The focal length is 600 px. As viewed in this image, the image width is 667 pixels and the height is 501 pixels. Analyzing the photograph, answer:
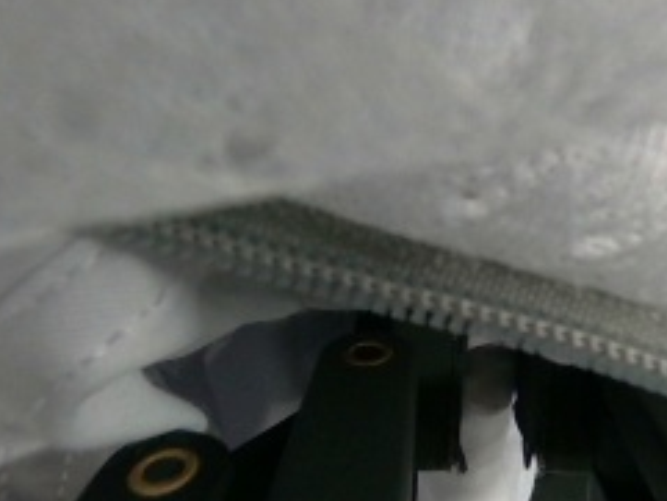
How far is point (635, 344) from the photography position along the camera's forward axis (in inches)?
2.37

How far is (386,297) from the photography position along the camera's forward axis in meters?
0.065

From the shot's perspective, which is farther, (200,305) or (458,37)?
(200,305)

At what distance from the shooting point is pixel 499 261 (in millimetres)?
64

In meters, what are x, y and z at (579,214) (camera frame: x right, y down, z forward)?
(0.025, -0.004, 0.057)

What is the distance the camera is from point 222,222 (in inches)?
2.53

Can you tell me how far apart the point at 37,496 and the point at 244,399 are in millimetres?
28

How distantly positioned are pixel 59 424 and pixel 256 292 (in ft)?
0.085

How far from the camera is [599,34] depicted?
0.167ft

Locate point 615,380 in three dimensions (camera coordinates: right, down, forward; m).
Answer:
(0.033, 0.015, 0.066)

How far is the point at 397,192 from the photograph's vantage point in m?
0.060

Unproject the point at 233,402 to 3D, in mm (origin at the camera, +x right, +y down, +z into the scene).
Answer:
(-15, 23, 95)

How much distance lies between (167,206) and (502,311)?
36 mm

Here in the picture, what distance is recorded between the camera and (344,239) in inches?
2.57

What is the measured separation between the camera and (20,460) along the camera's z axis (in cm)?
7.6

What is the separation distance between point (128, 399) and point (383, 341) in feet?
0.100

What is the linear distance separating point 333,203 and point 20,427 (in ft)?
0.147

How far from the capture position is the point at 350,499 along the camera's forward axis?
2.11 inches
